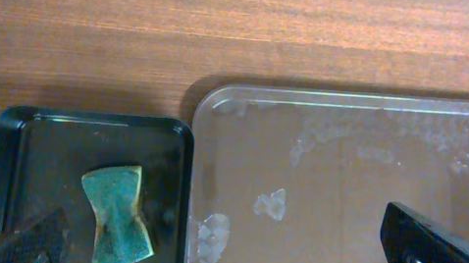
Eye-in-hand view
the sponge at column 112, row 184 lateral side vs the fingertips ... left
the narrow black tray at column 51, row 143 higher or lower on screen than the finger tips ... higher
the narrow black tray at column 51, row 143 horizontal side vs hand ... left
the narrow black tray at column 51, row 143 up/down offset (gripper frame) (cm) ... 10.5 down
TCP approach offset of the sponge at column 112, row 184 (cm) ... 17.2
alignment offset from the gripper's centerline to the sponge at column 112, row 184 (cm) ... 11.1 left / 12.7 down
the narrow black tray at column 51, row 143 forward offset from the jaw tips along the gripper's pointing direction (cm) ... 20.9
